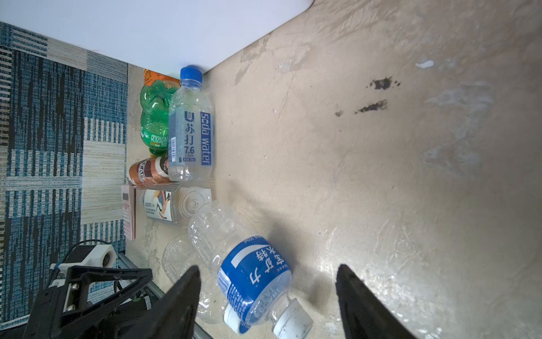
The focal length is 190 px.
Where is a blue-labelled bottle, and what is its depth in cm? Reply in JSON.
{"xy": [249, 267], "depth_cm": 17.4}
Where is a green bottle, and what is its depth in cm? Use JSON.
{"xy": [155, 99], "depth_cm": 29.6}
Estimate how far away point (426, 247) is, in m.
0.136
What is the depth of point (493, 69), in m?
0.118
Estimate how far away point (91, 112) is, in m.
0.626
